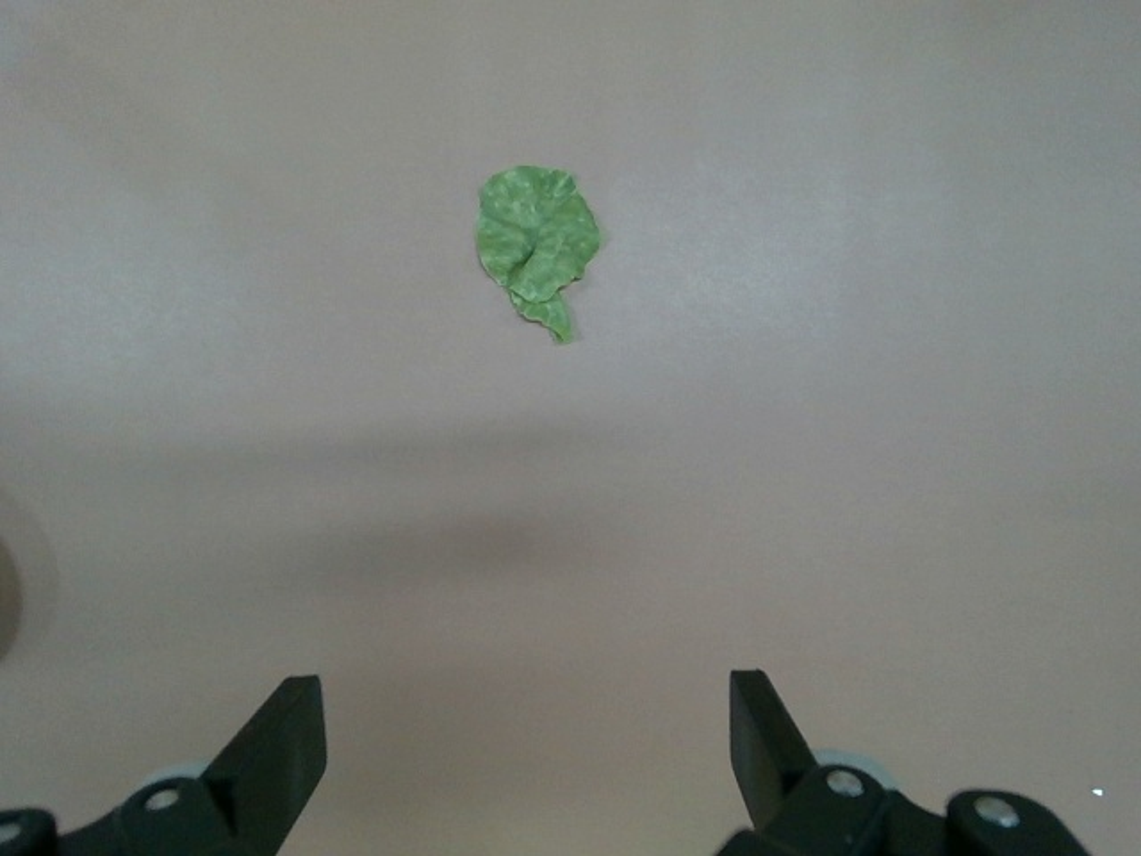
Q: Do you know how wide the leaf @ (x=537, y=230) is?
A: 9.5 centimeters.
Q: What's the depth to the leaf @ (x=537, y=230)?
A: 57.8 centimeters.
